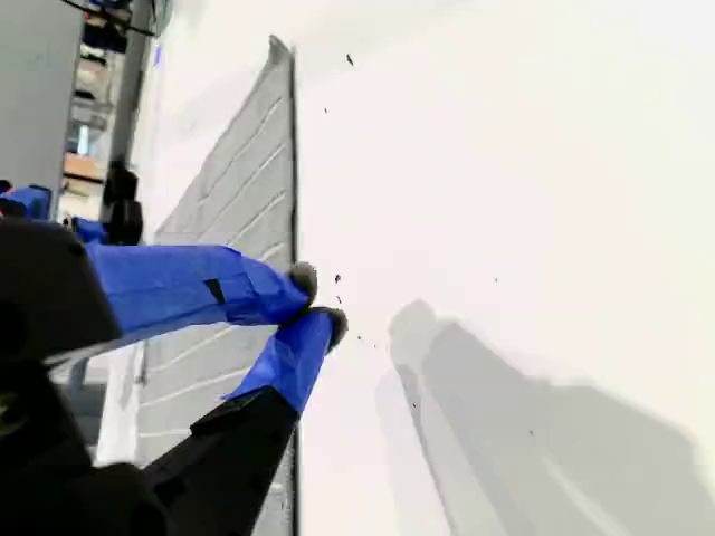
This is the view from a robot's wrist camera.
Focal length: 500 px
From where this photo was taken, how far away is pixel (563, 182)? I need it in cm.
11.0 cm
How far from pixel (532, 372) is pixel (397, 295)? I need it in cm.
5.4 cm
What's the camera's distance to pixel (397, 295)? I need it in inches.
6.1 in
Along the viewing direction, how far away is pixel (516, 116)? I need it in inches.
4.9 in
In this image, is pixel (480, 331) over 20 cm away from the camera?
no
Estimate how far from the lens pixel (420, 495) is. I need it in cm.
13.7 cm
